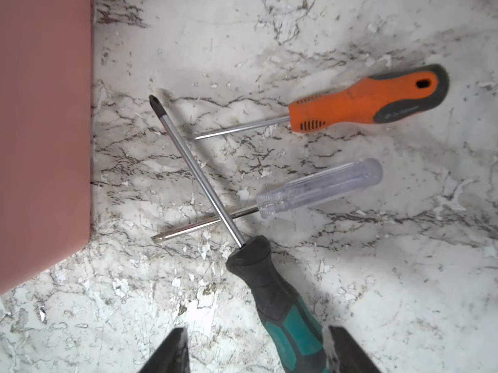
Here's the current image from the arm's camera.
Q1. How far is it, along the gripper's heading, from the fingertips to the orange screwdriver seen at (386, 97) in inches? Just the number.
A1. 3.1

Q2. Please report the distance between the fingertips and the dark-handled screwdriver seen at (292, 327). Answer in inches. Just the number.
A2. 2.0

Q3. Does aligning the hand with the orange screwdriver seen at (386, 97) involve moving right? Yes or no?
A3. yes

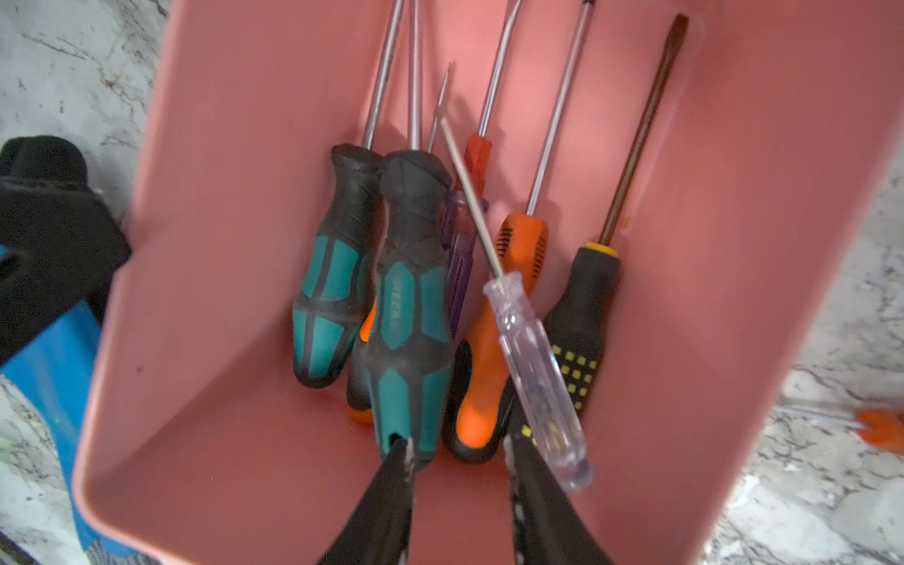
Q4. How far is it, along the gripper's heading, from the fingertips to the orange screwdriver seen at (481, 391) in inches? Just the number.
A4. 1.5

Q5. Does aligning the hand with the orange screwdriver seen at (481, 391) involve moving right? Yes or no?
A5. yes

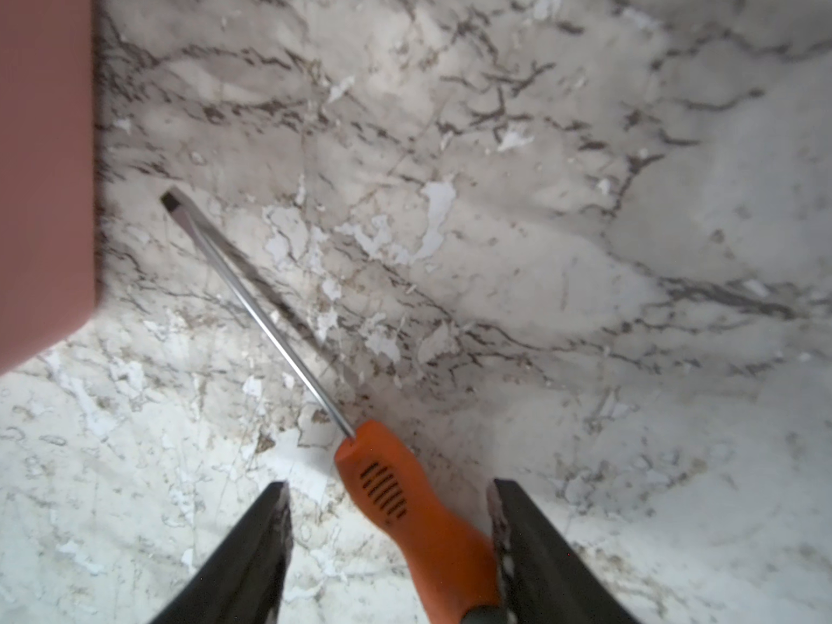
Q6. Does aligning the hand with the orange screwdriver seen at (449, 554) involve moving right? Yes or no?
A6. yes

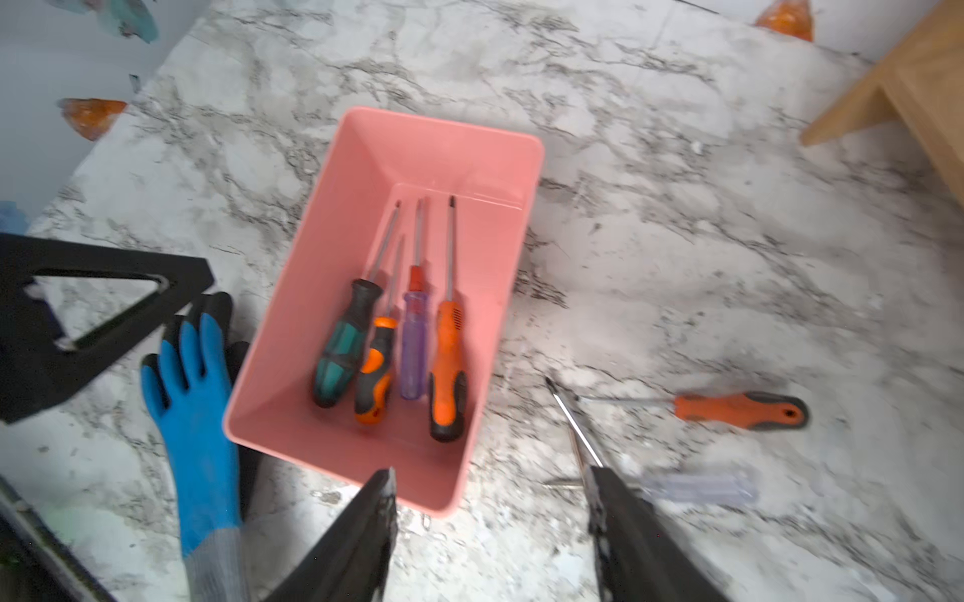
Q7. Does aligning the hand with the dark-handled screwdriver seen at (339, 360) involve moving right? Yes or no?
A7. no

